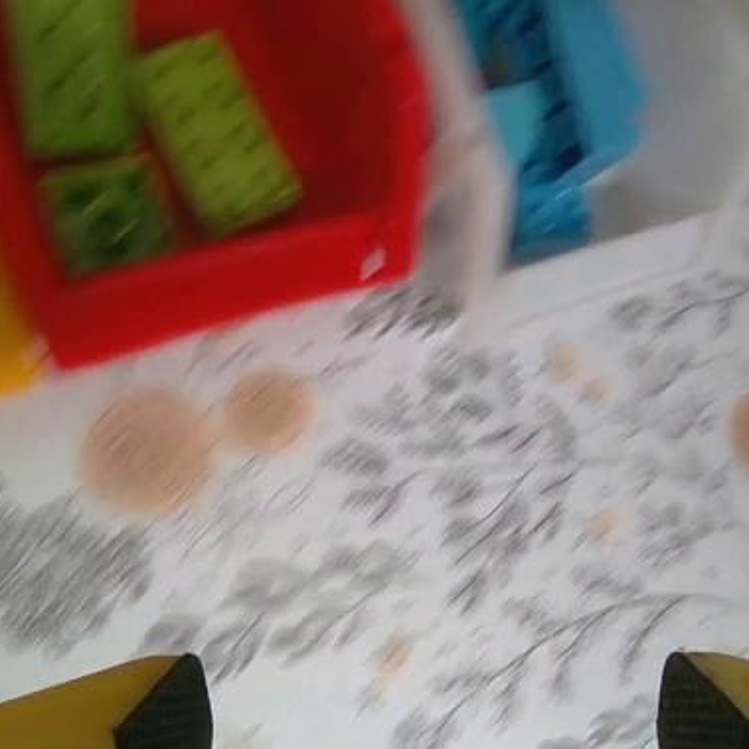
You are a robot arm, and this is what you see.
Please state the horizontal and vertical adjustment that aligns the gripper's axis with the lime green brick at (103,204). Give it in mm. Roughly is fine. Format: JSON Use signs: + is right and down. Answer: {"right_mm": -100, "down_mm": -25}
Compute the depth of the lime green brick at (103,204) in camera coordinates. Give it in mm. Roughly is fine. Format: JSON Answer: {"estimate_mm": 235}
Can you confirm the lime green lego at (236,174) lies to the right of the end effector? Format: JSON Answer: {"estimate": false}
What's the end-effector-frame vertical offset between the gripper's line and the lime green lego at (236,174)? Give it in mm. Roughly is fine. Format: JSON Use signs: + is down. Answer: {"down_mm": -31}
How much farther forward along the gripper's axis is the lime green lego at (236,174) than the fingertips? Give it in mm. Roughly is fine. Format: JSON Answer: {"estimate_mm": 191}
